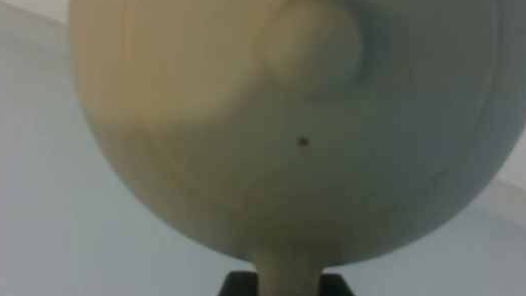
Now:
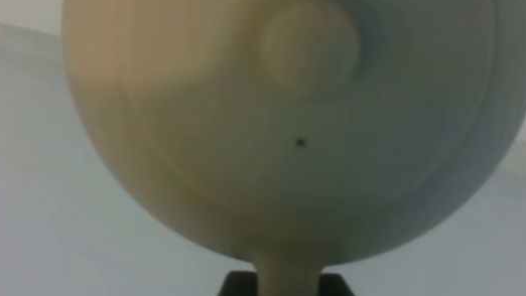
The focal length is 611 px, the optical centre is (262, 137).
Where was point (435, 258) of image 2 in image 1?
[355, 271]
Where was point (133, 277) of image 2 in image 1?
[46, 259]
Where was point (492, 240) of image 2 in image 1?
[411, 258]
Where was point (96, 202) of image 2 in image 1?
[17, 178]
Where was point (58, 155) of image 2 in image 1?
out of view
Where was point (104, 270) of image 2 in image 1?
[16, 249]
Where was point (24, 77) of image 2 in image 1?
out of view
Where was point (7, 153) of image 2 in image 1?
out of view
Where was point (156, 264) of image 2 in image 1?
[73, 248]
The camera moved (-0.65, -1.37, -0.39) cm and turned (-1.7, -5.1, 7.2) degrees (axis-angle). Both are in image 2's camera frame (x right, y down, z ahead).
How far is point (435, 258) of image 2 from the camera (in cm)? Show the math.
Same point in image 1: (355, 271)
Lens distortion: small
Corrected for the turn = (355, 271) rotated by (1.7, 5.1, -7.2) degrees = (426, 238)
Parallax in y = 238 - 258 = -20 px
Pixels from centre = 238 - 137 = 101 px
Depth = (focal length · move down - pixels from centre · move ahead) / parallax = (611 · (-1.37) - 101 · (-0.39)) / (-20) = (-837.07 - (-39.39)) / (-20) = -797.68 / (-20) = 39.9 cm
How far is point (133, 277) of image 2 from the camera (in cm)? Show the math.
Same point in image 1: (46, 259)
Lens distortion: small
Corrected for the turn = (46, 259) rotated by (1.7, 5.1, -7.2) degrees = (122, 259)
Parallax in y = 259 - 277 = -18 px
Pixels from centre = 259 - 137 = 122 px
Depth = (focal length · move down - pixels from centre · move ahead) / parallax = (611 · (-1.37) - 122 · (-0.39)) / (-18) = (-837.07 - (-47.58)) / (-18) = -789.49 / (-18) = 43.9 cm
